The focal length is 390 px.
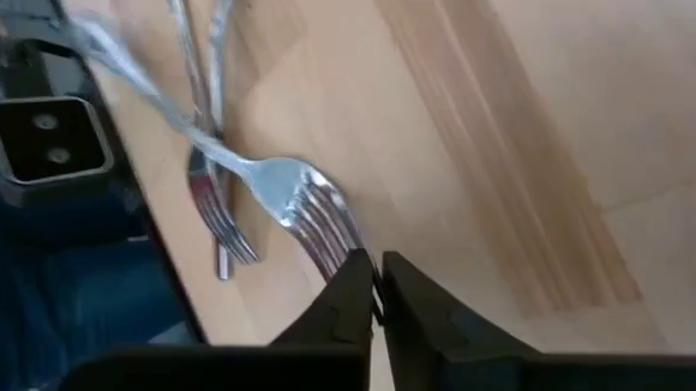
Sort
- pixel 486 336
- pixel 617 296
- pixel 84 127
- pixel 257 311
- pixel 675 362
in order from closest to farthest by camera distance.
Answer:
pixel 675 362
pixel 486 336
pixel 617 296
pixel 257 311
pixel 84 127

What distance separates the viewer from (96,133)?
201mm

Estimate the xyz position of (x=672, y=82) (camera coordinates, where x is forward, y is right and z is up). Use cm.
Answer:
(7.0, 5.8, 2.0)

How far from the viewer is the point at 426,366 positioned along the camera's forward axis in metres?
0.07

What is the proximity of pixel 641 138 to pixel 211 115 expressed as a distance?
0.427 ft

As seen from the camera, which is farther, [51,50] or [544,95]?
[51,50]

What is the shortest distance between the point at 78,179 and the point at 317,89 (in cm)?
14.5

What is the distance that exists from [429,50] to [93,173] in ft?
0.59

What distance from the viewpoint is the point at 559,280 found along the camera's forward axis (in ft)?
0.29

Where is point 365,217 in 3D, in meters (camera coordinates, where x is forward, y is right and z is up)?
(0.116, 0.005, -0.007)

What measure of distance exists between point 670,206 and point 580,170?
0.65 inches

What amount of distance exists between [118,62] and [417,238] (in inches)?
6.41

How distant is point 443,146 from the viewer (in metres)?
0.10

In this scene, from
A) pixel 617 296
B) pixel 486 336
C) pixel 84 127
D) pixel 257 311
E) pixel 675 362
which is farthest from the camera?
pixel 84 127

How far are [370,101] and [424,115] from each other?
16mm

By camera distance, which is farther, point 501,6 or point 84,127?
point 84,127

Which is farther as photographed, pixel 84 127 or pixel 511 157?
pixel 84 127

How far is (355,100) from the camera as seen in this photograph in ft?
0.36

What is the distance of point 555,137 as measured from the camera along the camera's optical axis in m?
0.08

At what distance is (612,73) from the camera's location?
74mm

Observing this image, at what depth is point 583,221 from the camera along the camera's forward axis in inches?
3.26

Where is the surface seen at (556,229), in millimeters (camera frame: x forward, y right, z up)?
(86, 46, -8)

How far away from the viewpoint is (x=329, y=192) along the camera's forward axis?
12.0 cm
